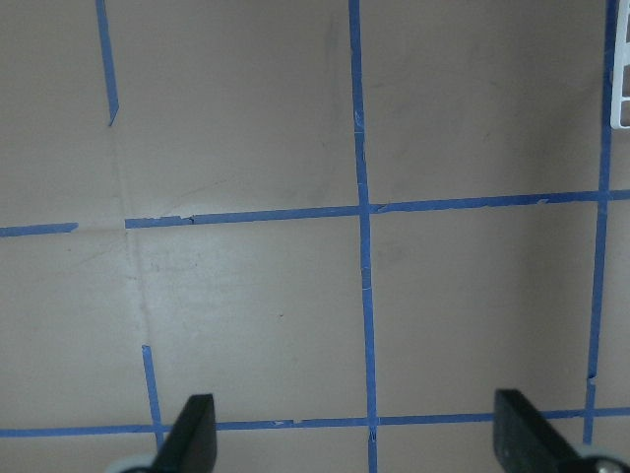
**Question:** Distance of point <361, 231> from the lens?
**Answer:** 47.3 cm

**Question:** Depth reading at point <388, 350>?
**Answer:** 49.7 cm

**Question:** is point <234, 45> nearer to camera compared to point <65, 447>
Reply YES or NO.
**Answer:** YES

**Question:** Would point <429, 275> be more than 100 cm from the camera in this shot? Reply YES or NO.
**Answer:** NO

